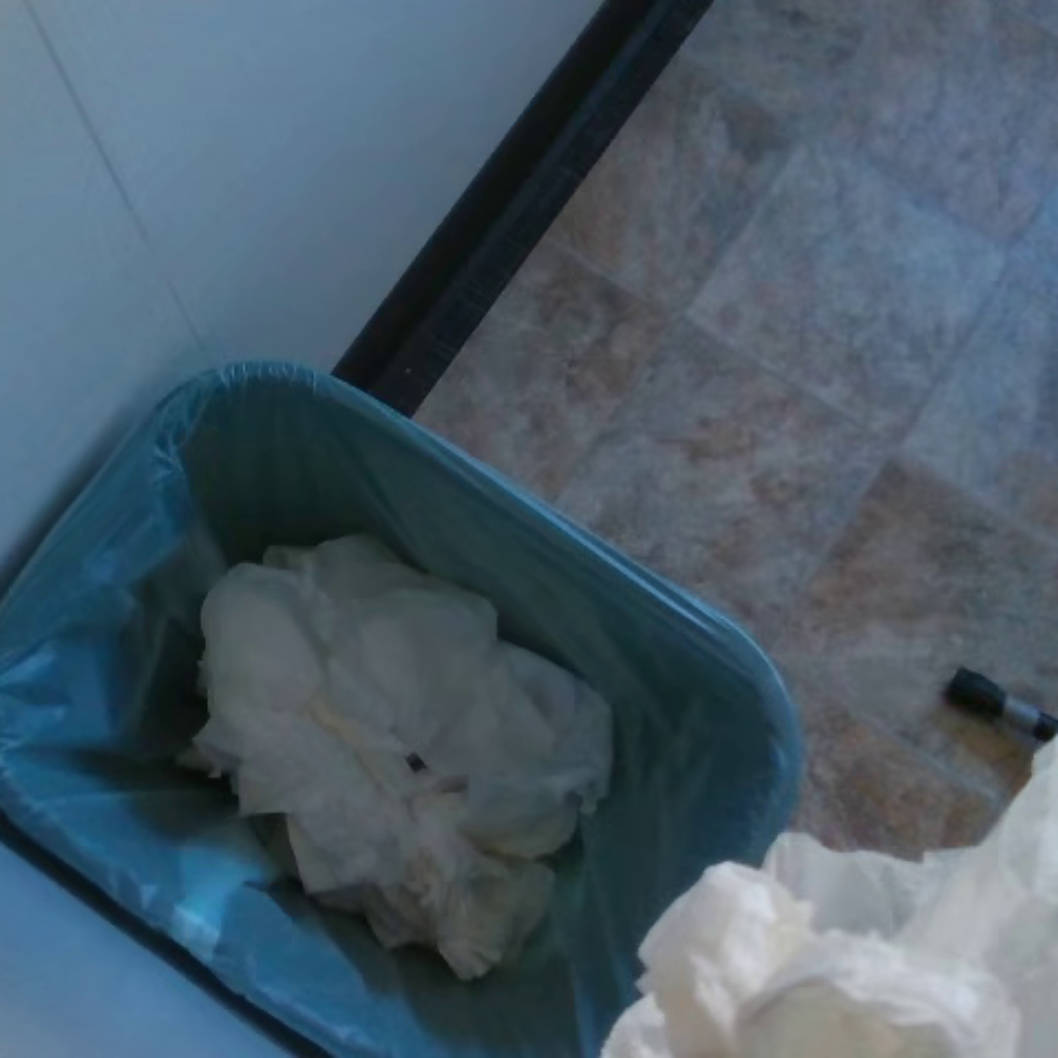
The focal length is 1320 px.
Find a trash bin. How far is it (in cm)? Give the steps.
Position in the image: (82, 619)
Endpoints: (213, 971), (541, 503)
Size in the image = √((541 − 213)² + (971 − 503)²) = 571 px
Actual size ≈ 26.6 cm
Depth = focal length × actual size ÷ size in the image = 1320 × 26.6 ÷ 571 = 61.5 cm
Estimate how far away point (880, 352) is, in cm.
106.9
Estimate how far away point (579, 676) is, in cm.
84.6
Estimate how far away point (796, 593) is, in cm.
102.0
